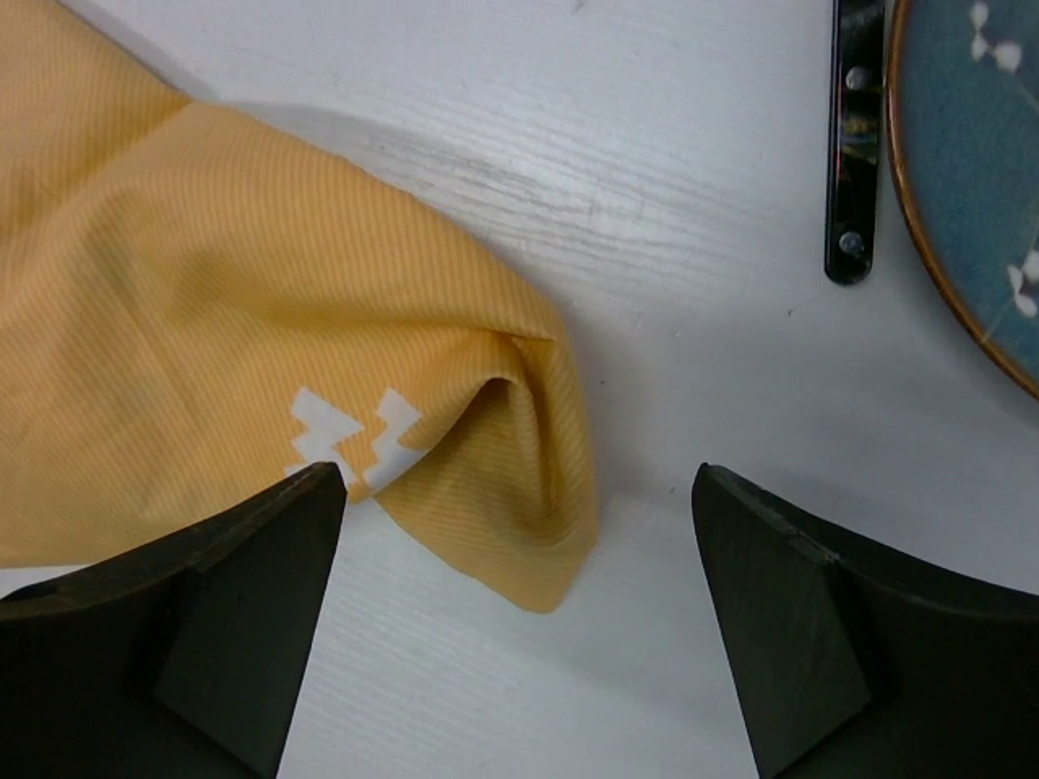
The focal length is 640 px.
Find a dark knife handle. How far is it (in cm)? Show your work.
Location: (854, 146)
Endpoints: (829, 141), (878, 143)
Apparent span = sqrt((878 - 829)^2 + (143 - 141)^2) = 49 px
Actual span ≈ 1.3 cm
Depth = focal length * actual span / apparent span = 640 * 1.3 / 49 = 17.0 cm
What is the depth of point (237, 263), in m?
0.196
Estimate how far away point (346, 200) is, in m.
0.188
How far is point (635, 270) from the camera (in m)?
0.209
